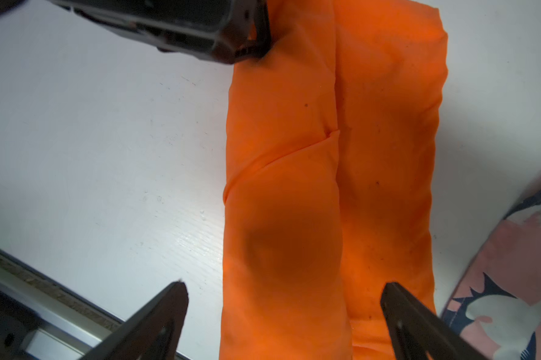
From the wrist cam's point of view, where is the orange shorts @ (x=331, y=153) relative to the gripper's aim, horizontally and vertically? Right by 3.5 cm; up by 3.4 cm.
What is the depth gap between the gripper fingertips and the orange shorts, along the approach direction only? About 8.0 cm.
